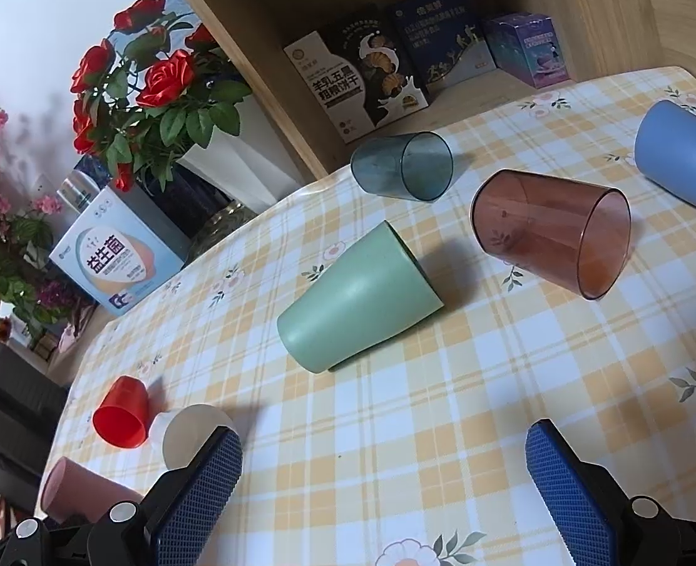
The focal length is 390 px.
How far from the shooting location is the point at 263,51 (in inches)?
18.78

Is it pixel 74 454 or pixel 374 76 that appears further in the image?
pixel 374 76

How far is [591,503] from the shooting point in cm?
6.3

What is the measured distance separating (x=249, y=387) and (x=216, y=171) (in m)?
0.333

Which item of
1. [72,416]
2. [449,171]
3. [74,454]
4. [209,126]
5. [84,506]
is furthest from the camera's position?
[72,416]

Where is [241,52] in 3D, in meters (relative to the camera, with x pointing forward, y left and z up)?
(0.400, 0.133, 0.283)

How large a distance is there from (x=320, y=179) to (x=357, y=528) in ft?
1.442

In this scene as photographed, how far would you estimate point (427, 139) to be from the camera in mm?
351

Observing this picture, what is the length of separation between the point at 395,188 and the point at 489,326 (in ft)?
0.624

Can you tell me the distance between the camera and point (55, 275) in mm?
936

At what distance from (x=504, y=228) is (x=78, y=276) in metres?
0.864

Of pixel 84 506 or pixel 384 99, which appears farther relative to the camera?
pixel 384 99

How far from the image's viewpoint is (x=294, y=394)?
0.965ft

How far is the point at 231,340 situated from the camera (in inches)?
15.60

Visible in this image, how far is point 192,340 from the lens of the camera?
44.8 centimetres

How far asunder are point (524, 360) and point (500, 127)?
32.8cm

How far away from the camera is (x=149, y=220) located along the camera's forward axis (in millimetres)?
679

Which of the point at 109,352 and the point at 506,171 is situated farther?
the point at 109,352

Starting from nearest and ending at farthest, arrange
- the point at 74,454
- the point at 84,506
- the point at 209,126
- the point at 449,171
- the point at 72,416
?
the point at 84,506 < the point at 449,171 < the point at 209,126 < the point at 74,454 < the point at 72,416

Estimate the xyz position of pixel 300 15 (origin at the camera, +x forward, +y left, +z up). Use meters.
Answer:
(0.647, 0.108, 0.546)

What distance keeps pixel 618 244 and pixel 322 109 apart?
1.879ft

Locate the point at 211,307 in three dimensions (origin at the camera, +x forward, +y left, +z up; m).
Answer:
(0.479, 0.177, -0.028)

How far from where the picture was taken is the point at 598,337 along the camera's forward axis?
0.634 ft
